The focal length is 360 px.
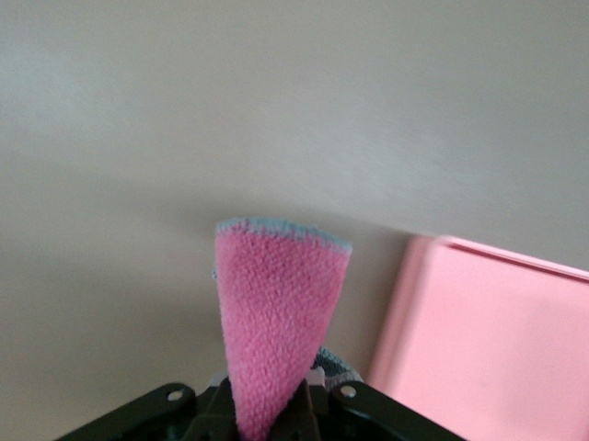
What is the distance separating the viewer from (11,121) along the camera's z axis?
0.384 metres

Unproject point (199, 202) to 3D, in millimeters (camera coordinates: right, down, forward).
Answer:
(-102, -20, 374)

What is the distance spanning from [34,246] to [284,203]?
283 mm

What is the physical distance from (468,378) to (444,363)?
30mm

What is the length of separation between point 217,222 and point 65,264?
0.586ft

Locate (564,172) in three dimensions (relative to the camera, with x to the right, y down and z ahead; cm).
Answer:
(26.1, -4.9, 34.4)

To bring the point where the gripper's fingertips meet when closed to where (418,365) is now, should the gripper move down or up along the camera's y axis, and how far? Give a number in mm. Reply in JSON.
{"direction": "down", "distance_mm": 88}

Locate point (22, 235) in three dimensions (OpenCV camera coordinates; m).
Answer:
(-0.304, 0.015, 0.391)

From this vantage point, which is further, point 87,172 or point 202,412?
point 87,172

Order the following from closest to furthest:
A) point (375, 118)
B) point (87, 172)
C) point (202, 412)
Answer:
point (202, 412), point (375, 118), point (87, 172)

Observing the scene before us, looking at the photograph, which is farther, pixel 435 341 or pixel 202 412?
pixel 435 341

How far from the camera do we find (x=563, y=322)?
0.353 m

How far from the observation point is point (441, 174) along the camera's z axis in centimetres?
35.3

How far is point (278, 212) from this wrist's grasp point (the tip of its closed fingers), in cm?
21.6

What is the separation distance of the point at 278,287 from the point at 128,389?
0.382 metres

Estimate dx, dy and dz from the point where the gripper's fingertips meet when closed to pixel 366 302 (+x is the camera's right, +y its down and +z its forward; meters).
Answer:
(0.082, 0.023, 0.201)

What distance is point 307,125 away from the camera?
360 mm

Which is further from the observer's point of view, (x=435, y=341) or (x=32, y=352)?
(x=32, y=352)

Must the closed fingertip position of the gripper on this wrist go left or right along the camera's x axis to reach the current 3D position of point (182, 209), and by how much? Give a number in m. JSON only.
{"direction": "left", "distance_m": 0.110}

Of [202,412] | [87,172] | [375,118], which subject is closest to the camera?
[202,412]

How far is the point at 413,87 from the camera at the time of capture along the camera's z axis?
349mm

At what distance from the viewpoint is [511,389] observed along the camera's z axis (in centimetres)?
36.1

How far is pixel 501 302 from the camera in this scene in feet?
1.168

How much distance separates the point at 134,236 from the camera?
0.382 metres

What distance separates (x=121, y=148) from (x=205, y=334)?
0.719 feet

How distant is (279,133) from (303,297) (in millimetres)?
282

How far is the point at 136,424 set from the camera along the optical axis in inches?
3.75
